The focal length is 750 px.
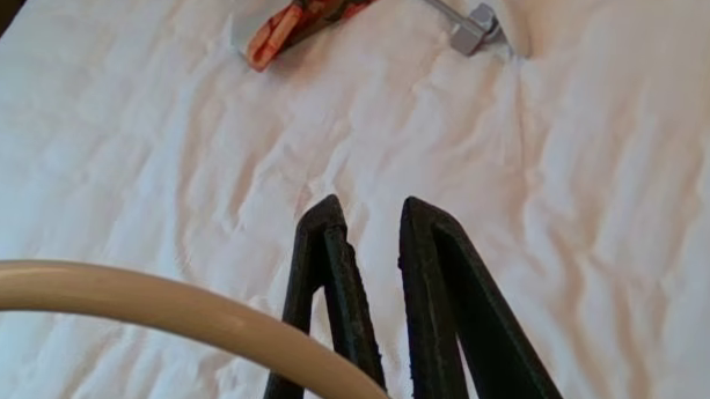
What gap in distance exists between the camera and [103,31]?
0.912 meters

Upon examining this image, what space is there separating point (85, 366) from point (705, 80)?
605 mm

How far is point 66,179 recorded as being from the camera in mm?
798

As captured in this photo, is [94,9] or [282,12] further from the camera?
[94,9]

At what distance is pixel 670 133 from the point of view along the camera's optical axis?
64.0 cm

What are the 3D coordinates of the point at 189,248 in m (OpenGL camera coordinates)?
(-0.158, -0.047, -0.706)

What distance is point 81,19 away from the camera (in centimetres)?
93.7

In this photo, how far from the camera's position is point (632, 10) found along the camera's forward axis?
2.366 feet

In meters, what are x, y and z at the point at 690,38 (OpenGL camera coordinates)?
(0.300, 0.143, -0.688)

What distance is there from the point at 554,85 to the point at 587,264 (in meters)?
0.188

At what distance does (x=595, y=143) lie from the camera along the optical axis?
0.654m

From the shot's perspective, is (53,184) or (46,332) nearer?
(46,332)

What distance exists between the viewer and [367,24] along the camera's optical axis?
80.2 centimetres

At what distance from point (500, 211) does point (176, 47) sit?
0.436 meters

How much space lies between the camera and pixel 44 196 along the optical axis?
79.3cm

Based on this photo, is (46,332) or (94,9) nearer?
(46,332)

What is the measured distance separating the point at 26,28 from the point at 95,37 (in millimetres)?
121
